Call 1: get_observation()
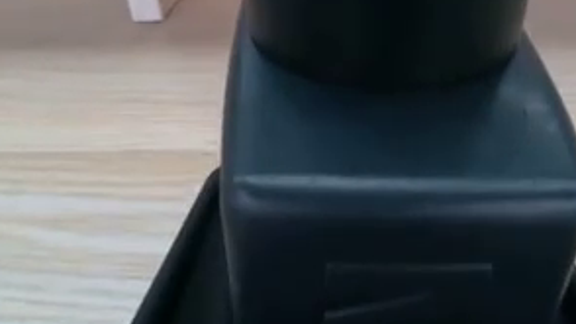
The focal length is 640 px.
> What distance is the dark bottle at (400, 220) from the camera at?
61 millimeters
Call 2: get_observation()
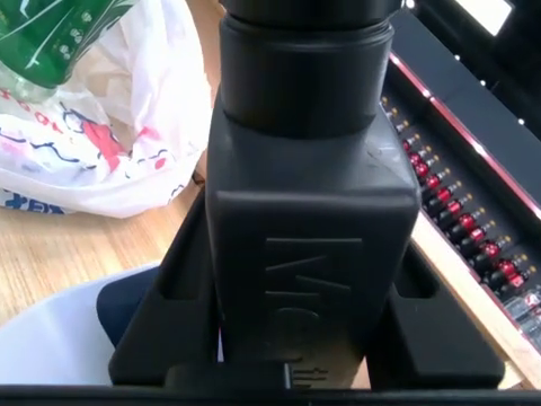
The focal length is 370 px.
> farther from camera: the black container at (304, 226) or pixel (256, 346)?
pixel (256, 346)
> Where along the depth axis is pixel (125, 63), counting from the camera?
339 millimeters
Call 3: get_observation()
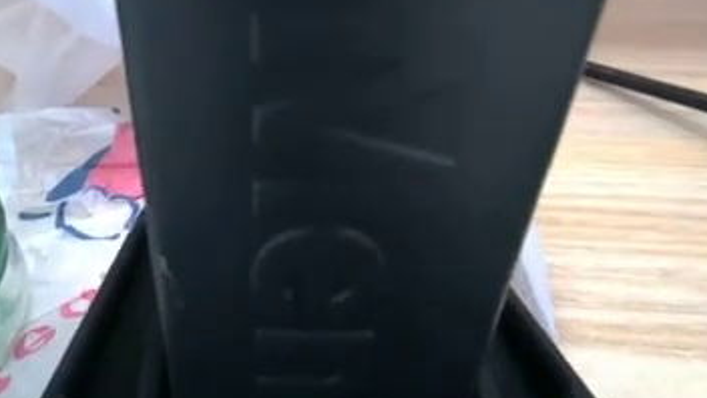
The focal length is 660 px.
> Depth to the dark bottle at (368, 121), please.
55 millimeters
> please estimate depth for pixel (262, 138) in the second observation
69 millimeters
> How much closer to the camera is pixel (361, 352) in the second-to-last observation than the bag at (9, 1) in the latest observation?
101 millimeters
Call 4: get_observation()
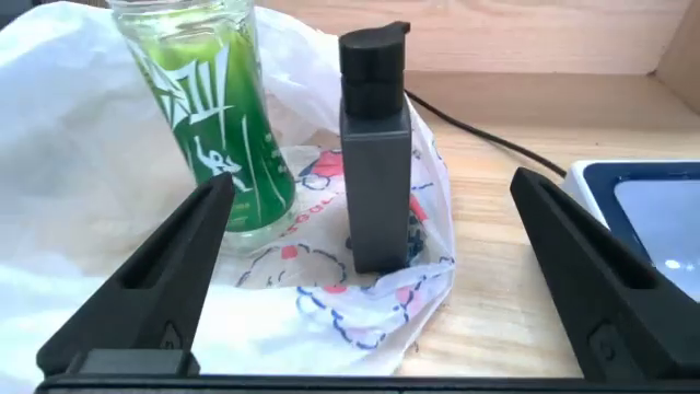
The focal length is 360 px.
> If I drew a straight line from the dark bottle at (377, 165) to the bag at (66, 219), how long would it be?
196 millimeters
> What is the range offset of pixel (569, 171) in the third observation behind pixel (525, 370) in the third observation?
107 millimeters
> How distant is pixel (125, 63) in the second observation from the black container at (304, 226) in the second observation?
339 millimeters
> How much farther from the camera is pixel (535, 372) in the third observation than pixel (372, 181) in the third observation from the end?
32 millimeters
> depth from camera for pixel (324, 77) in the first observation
71 millimeters
